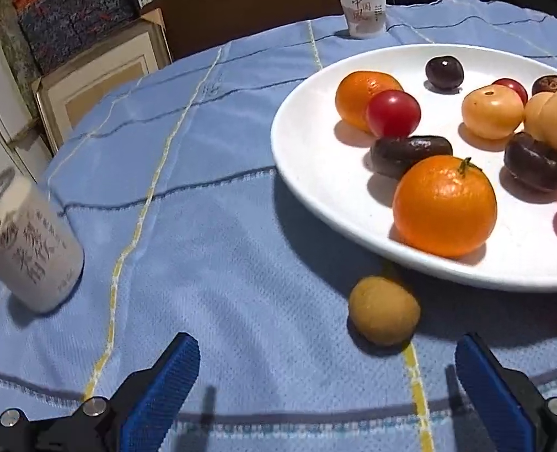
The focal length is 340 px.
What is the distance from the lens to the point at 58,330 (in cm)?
18.3

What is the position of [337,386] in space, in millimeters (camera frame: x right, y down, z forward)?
(22, 64, 122)

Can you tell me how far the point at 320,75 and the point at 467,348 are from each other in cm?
21.8

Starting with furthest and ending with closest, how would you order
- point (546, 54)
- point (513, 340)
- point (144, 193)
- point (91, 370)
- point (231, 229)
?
point (546, 54) → point (144, 193) → point (231, 229) → point (91, 370) → point (513, 340)

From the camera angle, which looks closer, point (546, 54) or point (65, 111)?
point (546, 54)

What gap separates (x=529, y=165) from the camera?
138 millimetres

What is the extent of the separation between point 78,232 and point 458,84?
0.33 m

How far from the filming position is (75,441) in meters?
0.06

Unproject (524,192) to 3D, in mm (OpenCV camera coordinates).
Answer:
(136, -21, 153)

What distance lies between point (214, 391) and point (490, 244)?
14.3 cm

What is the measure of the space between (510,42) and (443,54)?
21.2 cm

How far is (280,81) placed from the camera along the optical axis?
0.36 meters

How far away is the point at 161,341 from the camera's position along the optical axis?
0.16 metres

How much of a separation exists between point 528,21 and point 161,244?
25.61 inches

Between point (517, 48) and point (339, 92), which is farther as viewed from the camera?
point (517, 48)

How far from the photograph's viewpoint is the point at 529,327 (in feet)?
0.36

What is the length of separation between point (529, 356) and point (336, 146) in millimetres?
168

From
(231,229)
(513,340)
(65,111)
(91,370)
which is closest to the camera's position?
(513,340)

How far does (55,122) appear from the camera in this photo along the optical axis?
118.2 centimetres

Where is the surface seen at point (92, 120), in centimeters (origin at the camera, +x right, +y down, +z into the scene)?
(-29.7, -16.7, 46.0)

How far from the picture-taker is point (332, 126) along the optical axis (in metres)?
0.23

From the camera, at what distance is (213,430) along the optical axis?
12.0 centimetres

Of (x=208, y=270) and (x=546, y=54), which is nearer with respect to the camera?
(x=208, y=270)
